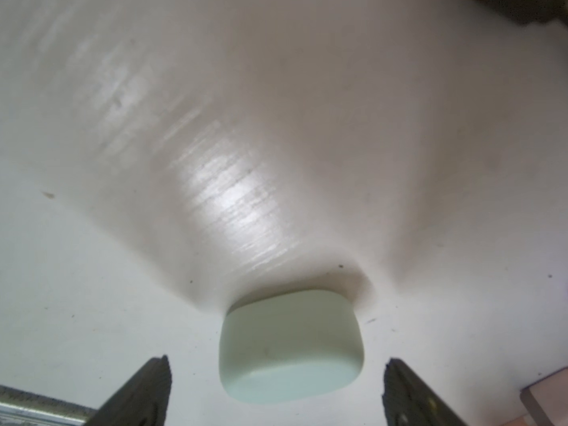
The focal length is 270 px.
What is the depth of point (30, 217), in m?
0.079
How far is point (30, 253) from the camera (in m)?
0.088
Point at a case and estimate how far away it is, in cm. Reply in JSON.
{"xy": [291, 347], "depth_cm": 9.4}
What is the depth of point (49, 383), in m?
0.148
